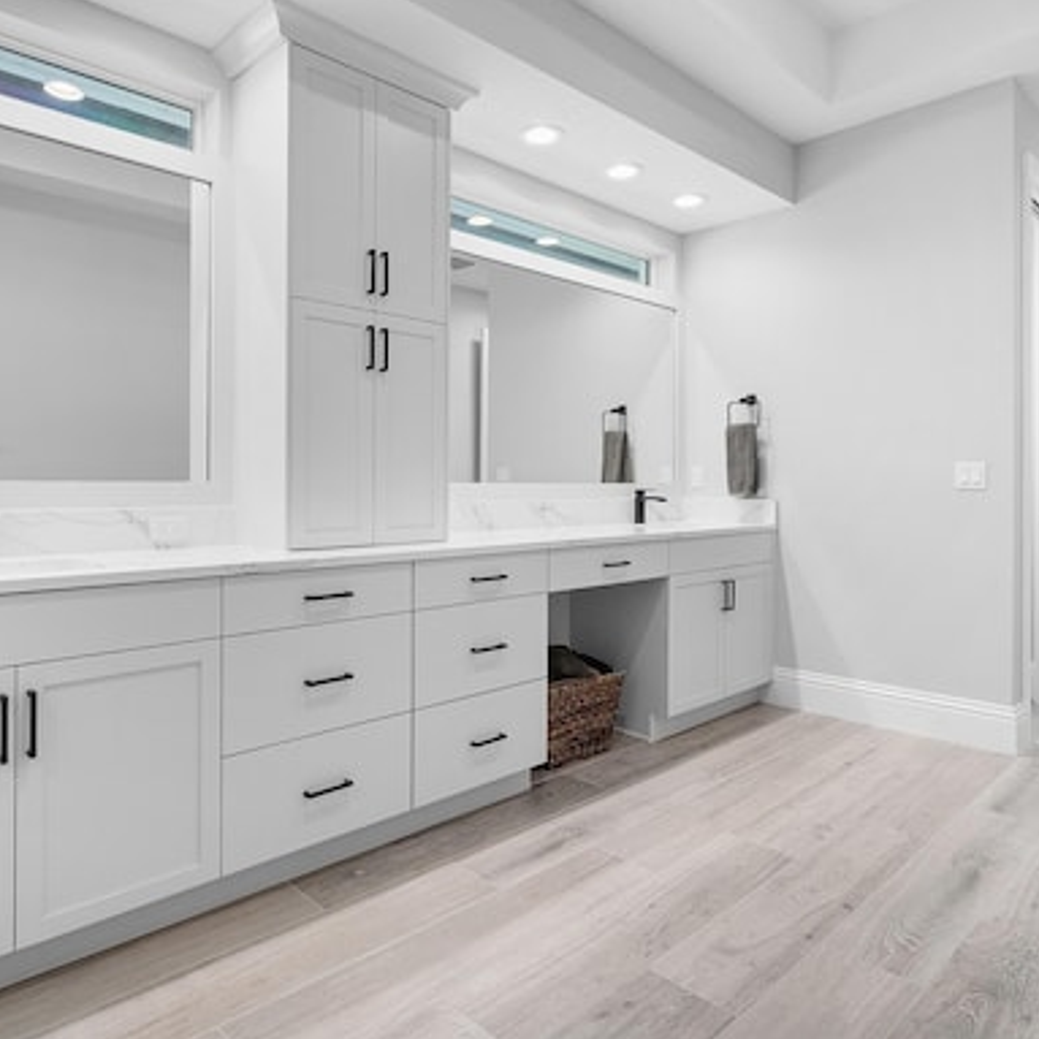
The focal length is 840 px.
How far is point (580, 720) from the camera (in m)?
3.139
